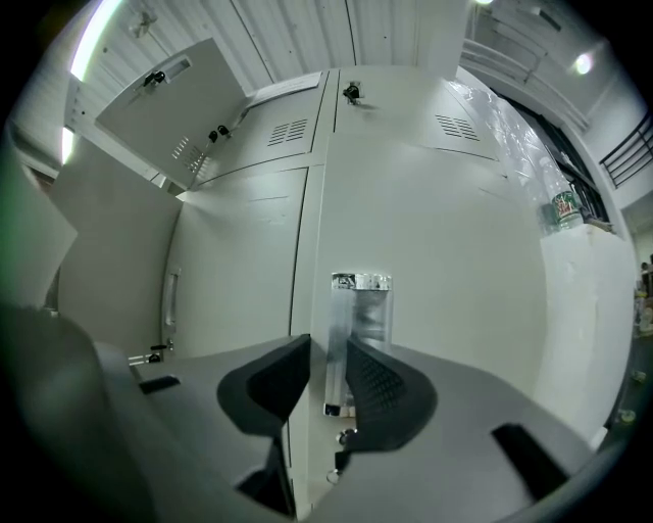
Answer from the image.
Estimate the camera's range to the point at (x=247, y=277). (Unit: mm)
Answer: 170 mm
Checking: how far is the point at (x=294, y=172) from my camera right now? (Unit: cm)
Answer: 19.0 cm
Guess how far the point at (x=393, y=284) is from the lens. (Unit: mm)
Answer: 131 mm
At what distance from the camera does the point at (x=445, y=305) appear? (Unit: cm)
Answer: 12.4 cm
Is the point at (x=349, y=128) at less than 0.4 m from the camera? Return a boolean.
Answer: true
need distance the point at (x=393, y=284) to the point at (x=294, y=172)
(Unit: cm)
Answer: 18.6 cm
